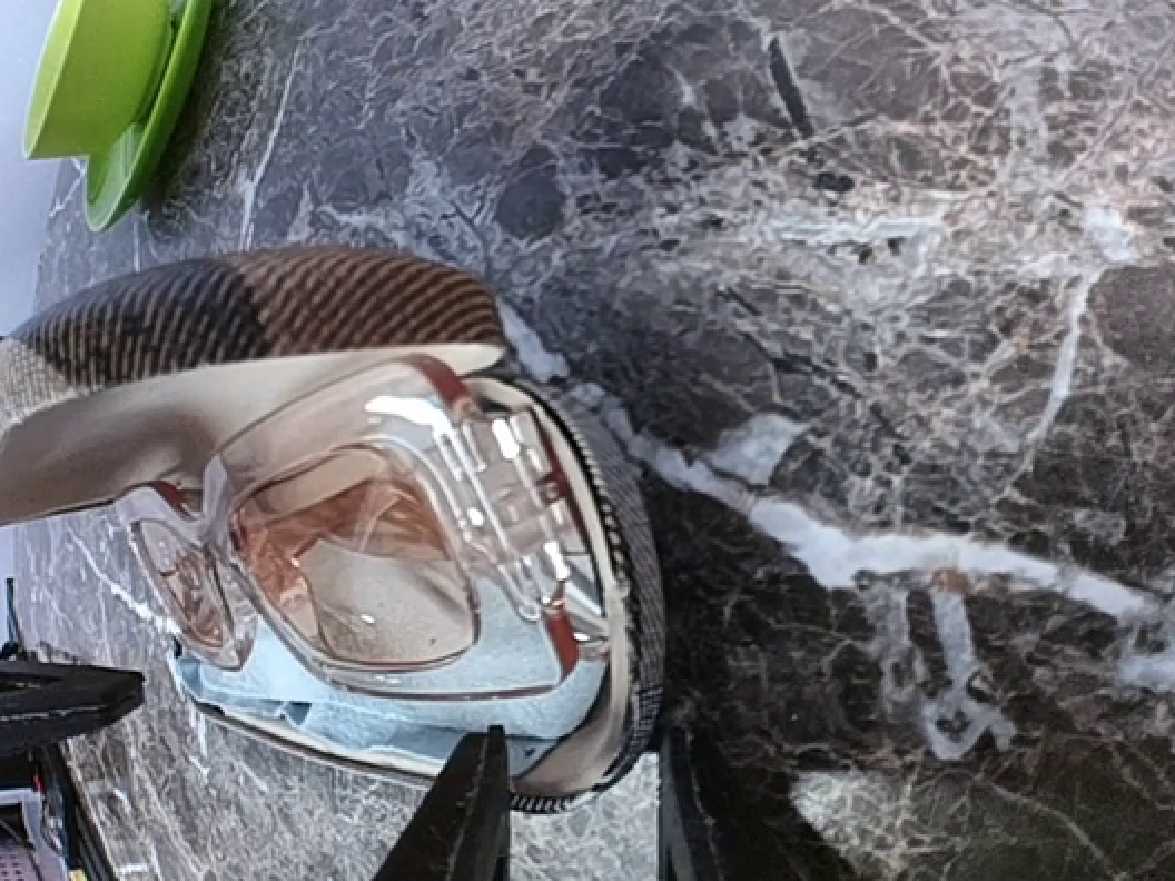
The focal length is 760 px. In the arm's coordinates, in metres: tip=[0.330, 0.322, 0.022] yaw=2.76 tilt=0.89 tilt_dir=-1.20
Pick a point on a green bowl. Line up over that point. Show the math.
Green bowl: at (105, 50)
Spot straight below the gripper: (585, 762)
Gap right in the image: about -0.232 m
Gap up in the image: about 0.210 m
Image right, in the arm's axes = (cos(yaw), sin(yaw)) = (cos(2.76), sin(2.76)) = (-0.928, 0.372)
Image up, in the arm's axes = (-sin(yaw), cos(yaw)) = (-0.372, -0.928)
Move = gap right * image right + gap up * image up = -0.232 * (-0.928, 0.372) + 0.210 * (-0.372, -0.928) = (0.137, -0.281) m
New position = tip + move = (0.330, 0.322) + (0.137, -0.281) = (0.467, 0.041) m
Distance to move = sqrt(0.137^2 + (-0.281)^2) = 0.313 m
Lined up before moving (within 0.02 m)? 0.313 >= 0.02, so no
